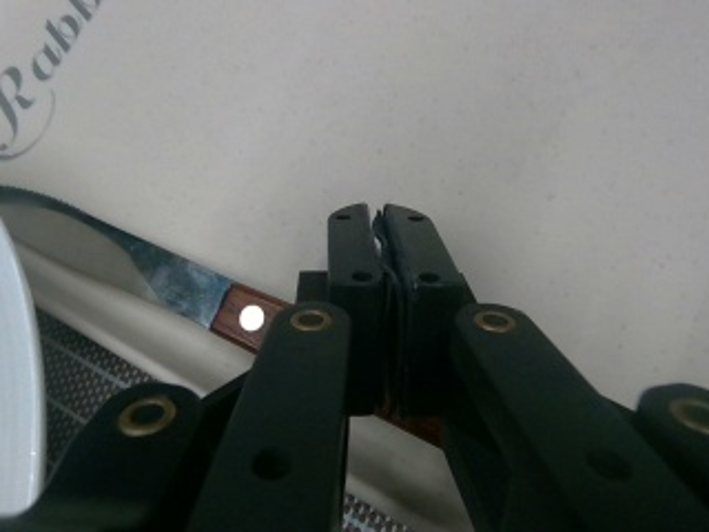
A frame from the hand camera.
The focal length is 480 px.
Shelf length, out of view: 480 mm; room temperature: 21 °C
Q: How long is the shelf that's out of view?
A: The shelf is 480 mm long.
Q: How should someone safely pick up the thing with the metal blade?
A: By its handle, keeping clear of the edge.
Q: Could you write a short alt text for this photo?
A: A black robot gripper is poised over a wooden-handled blade on a pale surface.
Q: How far from the spot at (397, 486) is the steak knife near (165, 278)? [centimetres] Return JSON.
A: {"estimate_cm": 7.4}
Q: Let me check the distance from the spot at (284, 349) to the spot at (561, 295). [centimetres] Return JSON.
A: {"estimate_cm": 6.6}
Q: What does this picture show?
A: A black gripper with closed jaws is seen from above, with a wooden-handled metal blade beneath it, a pale speckled surface with some lettering, and the edge of a white object at the left.
